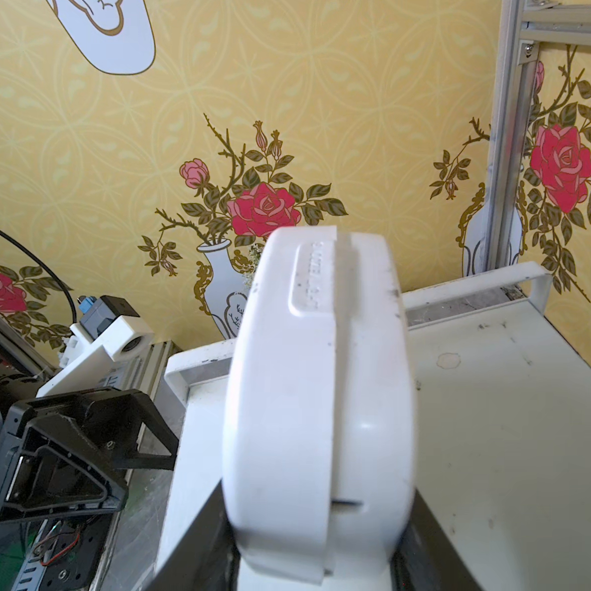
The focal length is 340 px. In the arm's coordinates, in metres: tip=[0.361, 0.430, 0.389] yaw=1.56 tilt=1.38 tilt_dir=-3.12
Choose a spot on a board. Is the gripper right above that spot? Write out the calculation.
Board: at (519, 408)
Spot straight below the gripper: (310, 486)
Error right in the image ≈ 0.085 m
Error up in the image ≈ 0.045 m
Image right, in the arm's axes = (cos(yaw), sin(yaw)) = (cos(1.56), sin(1.56)) = (0.011, 1.000)
Image up, in the arm's axes = (-sin(yaw), cos(yaw)) = (-1.000, 0.011)
Move = error right × image right + error up × image up = 0.085 × (0.011, 1.000) + 0.045 × (-1.000, 0.011) = (-0.044, 0.085) m
New position = tip + move = (0.361, 0.430) + (-0.044, 0.085) = (0.317, 0.515) m
Distance to move = √((-0.044)² + 0.085²) = 0.096 m
Lined up (within 0.02 m)? 0.096 ≥ 0.02, so no
